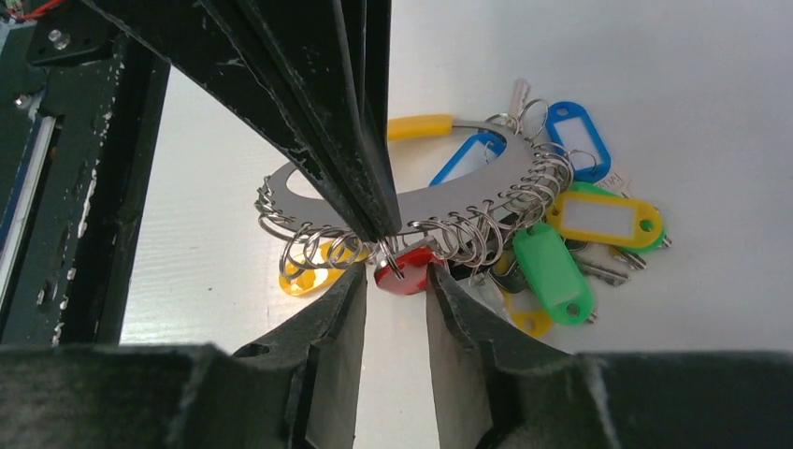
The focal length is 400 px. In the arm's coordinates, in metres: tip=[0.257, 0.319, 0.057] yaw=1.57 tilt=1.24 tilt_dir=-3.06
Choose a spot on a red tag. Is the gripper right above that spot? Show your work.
Red tag: pixel (414, 261)
Where the gripper would land: (395, 271)
Gap right in the picture ≈ 0.010 m
Gap up in the picture ≈ 0.000 m
Picture right, in the arm's axes = (cos(yaw), sin(yaw)) = (cos(1.57), sin(1.57)) = (0.001, 1.000)
Picture up, in the arm's axes = (-sin(yaw), cos(yaw)) = (-1.000, 0.001)
Move = gap right × picture right + gap up × picture up = 0.010 × (0.001, 1.000) + 0.000 × (-1.000, 0.001) = (0.000, 0.010) m
Goal = tip + move = (0.257, 0.319) + (0.000, 0.010) = (0.257, 0.329) m
Length of the move = √(0.000² + 0.010²) = 0.010 m
Lined up (within 0.02 m)? 0.010 < 0.02, so yes
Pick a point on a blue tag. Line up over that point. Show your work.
Blue tag: pixel (570, 128)
Where the gripper would land: (395, 271)
Gap right in the picture ≈ 0.081 m
Gap up in the picture ≈ 0.082 m
Picture right, in the arm's axes = (cos(yaw), sin(yaw)) = (cos(1.57), sin(1.57)) = (0.001, 1.000)
Picture up, in the arm's axes = (-sin(yaw), cos(yaw)) = (-1.000, 0.001)
Move = gap right × picture right + gap up × picture up = 0.081 × (0.001, 1.000) + 0.082 × (-1.000, 0.001) = (-0.082, 0.081) m
Goal = tip + move = (0.257, 0.319) + (-0.082, 0.081) = (0.175, 0.400) m
Length of the move = √((-0.082)² + 0.081²) = 0.115 m
Lined up before the move (within 0.02 m)? 0.115 ≥ 0.02, so no
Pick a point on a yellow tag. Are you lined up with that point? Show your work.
Yellow tag: pixel (315, 280)
Where the gripper would land: (395, 271)
Gap right in the picture ≈ -0.054 m
Gap up in the picture ≈ 0.010 m, ignoring height (the point only appears below the landing spot because of the viewpoint)
Picture right, in the arm's axes = (cos(yaw), sin(yaw)) = (cos(1.57), sin(1.57)) = (0.001, 1.000)
Picture up, in the arm's axes = (-sin(yaw), cos(yaw)) = (-1.000, 0.001)
Move = gap right × picture right + gap up × picture up = -0.054 × (0.001, 1.000) + 0.010 × (-1.000, 0.001) = (-0.010, -0.054) m
Goal = tip + move = (0.257, 0.319) + (-0.010, -0.054) = (0.247, 0.265) m
Length of the move = √((-0.010)² + (-0.054)²) = 0.055 m
Lined up (within 0.02 m)? 0.055 ≥ 0.02, so no
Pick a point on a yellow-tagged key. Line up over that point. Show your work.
Yellow-tagged key: pixel (612, 220)
Where the gripper would land: (395, 271)
Gap right in the picture ≈ 0.090 m
Gap up in the picture ≈ 0.028 m
Picture right, in the arm's axes = (cos(yaw), sin(yaw)) = (cos(1.57), sin(1.57)) = (0.001, 1.000)
Picture up, in the arm's axes = (-sin(yaw), cos(yaw)) = (-1.000, 0.001)
Move = gap right × picture right + gap up × picture up = 0.090 × (0.001, 1.000) + 0.028 × (-1.000, 0.001) = (-0.028, 0.090) m
Goal = tip + move = (0.257, 0.319) + (-0.028, 0.090) = (0.229, 0.409) m
Length of the move = √((-0.028)² + 0.090²) = 0.094 m
Lined up before the move (within 0.02 m)? 0.094 ≥ 0.02, so no
